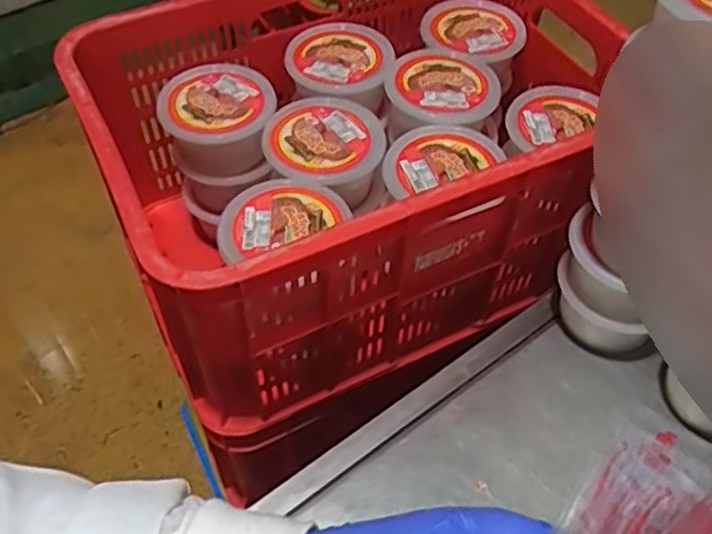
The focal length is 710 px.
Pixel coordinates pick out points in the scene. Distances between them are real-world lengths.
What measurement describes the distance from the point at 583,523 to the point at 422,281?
15.54 inches

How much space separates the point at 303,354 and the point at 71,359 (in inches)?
43.96

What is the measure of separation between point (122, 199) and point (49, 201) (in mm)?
1479

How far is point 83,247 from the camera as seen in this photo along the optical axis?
1840 mm

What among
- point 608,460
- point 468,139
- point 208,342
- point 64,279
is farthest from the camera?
point 64,279

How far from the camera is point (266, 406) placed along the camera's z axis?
710 mm

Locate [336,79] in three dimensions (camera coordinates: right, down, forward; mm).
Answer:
(-20, -198, 747)

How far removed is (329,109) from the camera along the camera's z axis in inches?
28.20

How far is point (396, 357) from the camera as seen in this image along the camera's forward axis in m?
0.757

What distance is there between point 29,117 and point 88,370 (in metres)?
0.908

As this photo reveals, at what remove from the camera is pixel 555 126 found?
0.723 m

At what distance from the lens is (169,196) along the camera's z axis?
0.888 metres

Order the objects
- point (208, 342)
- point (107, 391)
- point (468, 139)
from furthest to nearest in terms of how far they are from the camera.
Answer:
point (107, 391) > point (468, 139) > point (208, 342)

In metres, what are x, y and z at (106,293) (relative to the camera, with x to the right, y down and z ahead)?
(-0.620, 0.066, 1.763)

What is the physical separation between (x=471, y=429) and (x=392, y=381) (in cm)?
11.6

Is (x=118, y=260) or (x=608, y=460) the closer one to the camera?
(x=608, y=460)

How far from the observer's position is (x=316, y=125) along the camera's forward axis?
0.704m

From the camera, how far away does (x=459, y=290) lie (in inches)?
30.17

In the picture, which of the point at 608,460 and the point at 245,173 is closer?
the point at 608,460

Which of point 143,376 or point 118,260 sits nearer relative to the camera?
point 143,376

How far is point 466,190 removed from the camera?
57.3 cm

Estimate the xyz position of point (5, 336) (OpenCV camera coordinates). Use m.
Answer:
(-0.803, 0.160, 1.624)

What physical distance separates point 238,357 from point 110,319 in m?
1.190
